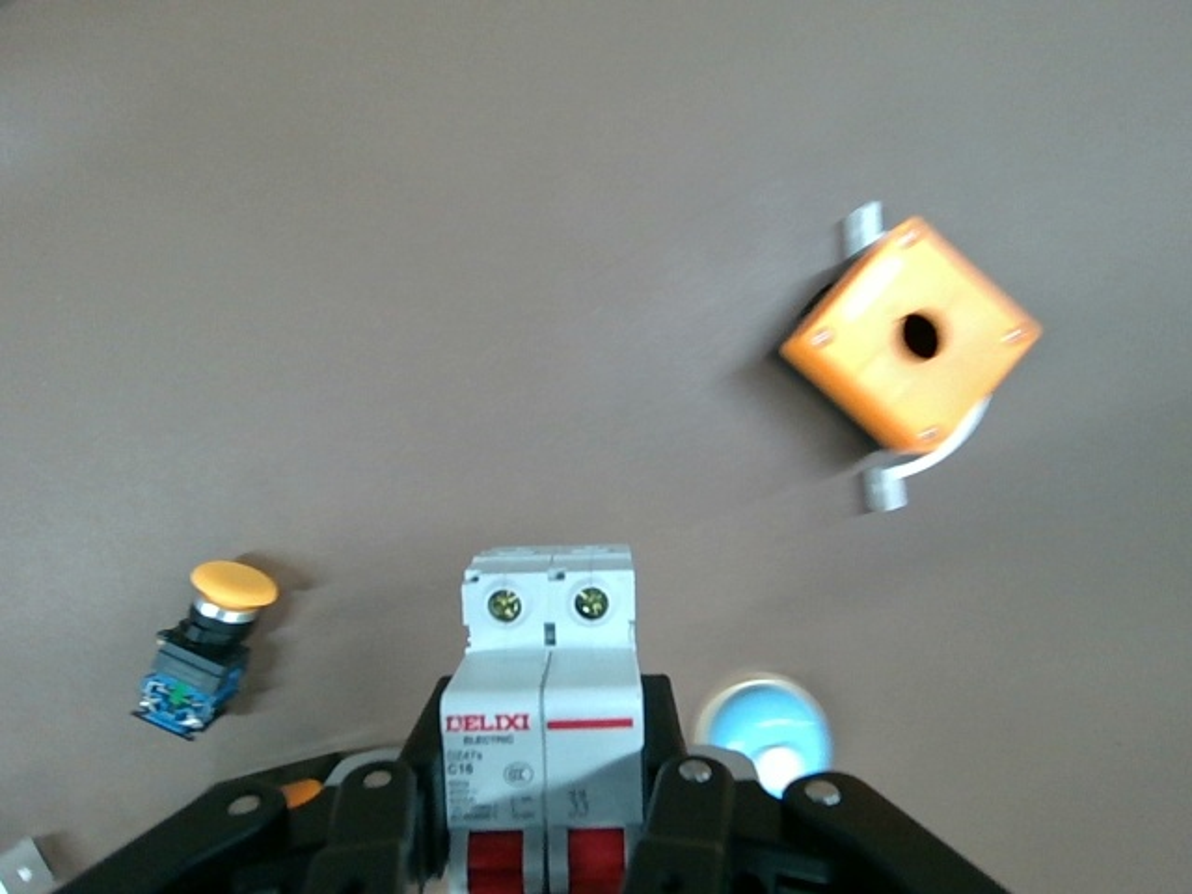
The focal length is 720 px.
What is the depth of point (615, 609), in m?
0.149
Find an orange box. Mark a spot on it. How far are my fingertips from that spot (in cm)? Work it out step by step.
Where the fingertips would meet: pixel (552, 712), depth ≈ 16.4 cm
Orange box: pixel (913, 339), depth ≈ 31.6 cm
Forward = object depth - fingertip depth = 31.6 - 16.4 = 15.2 cm
Right of the fingertips ≈ 14.9 cm
Down from the fingertips ≈ -10.8 cm
Straight-line distance = √(forward² + right² + down²) = √(15.2² + 14.9² + (-10.8)²) = 23.9 cm
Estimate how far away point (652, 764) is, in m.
0.125
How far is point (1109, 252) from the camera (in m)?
0.380
